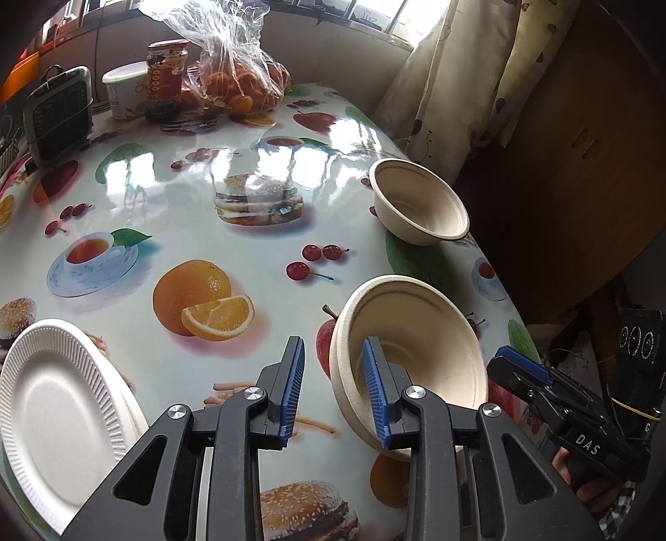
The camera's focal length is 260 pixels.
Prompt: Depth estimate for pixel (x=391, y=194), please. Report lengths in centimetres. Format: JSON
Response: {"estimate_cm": 30.7}

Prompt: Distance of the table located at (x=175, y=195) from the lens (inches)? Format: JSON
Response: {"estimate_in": 8.6}

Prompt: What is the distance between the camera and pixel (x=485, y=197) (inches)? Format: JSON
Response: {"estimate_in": 32.8}

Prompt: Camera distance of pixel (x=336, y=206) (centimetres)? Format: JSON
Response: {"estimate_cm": 28.4}

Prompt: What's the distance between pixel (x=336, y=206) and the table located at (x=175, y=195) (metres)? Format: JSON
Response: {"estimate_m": 0.179}

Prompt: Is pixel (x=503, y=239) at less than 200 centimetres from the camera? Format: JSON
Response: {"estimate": true}

